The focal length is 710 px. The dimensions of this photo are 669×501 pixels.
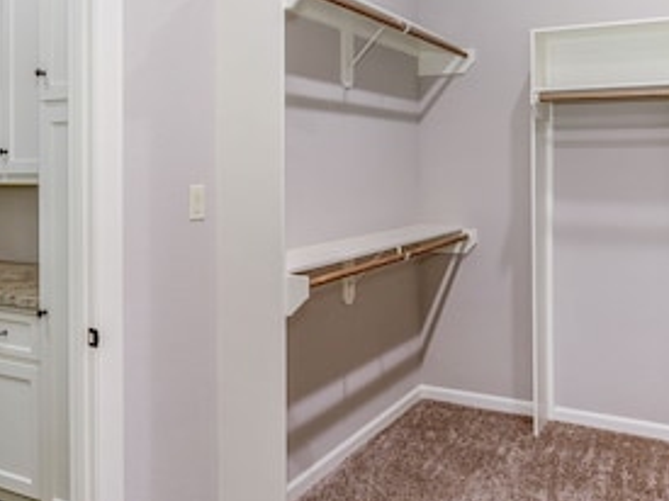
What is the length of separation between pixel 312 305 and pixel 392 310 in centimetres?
78

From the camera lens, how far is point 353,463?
326cm

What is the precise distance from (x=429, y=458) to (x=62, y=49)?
7.56 feet

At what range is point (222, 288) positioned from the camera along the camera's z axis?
7.99 feet

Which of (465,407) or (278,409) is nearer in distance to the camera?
(278,409)

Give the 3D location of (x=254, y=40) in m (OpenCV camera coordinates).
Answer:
(-0.26, -0.69, 2.27)

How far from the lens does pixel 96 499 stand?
6.80ft

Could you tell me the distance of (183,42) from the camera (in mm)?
2204

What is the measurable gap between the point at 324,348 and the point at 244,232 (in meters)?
0.93

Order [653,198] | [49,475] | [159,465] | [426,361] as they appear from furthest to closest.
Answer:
[426,361] → [653,198] → [49,475] → [159,465]

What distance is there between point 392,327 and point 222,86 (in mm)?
1785

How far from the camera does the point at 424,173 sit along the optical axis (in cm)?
392

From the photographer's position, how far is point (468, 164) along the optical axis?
3788 millimetres

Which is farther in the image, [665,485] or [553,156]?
[553,156]

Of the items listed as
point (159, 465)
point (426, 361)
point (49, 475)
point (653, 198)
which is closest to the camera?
point (159, 465)

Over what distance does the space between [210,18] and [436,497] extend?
6.60 feet

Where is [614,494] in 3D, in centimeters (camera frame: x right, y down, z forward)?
(111, 95, 292)

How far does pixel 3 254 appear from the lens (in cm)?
366

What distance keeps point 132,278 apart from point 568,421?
98.2 inches

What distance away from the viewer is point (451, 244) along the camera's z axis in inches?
145

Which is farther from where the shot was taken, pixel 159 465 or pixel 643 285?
pixel 643 285

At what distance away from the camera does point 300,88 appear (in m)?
2.84

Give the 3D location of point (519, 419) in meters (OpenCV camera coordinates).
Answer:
(0.95, 0.85, 3.75)
